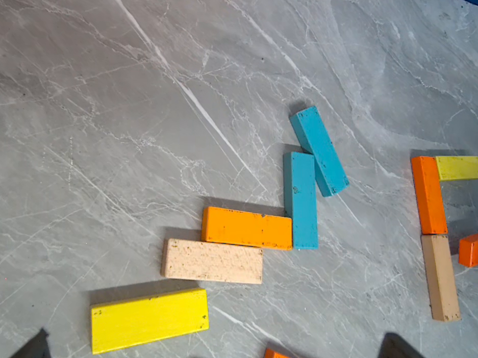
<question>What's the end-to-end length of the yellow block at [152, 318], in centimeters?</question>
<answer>9 centimeters</answer>
